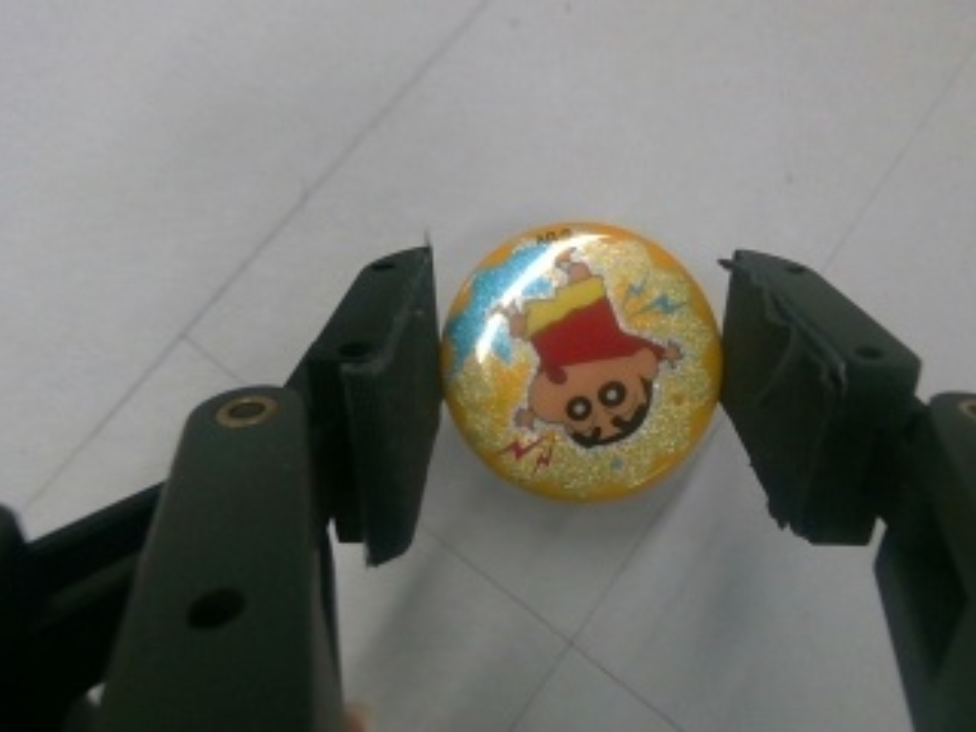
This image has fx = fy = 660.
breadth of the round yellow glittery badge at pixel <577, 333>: 4.0 cm
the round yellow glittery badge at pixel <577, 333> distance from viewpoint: 9.3 cm
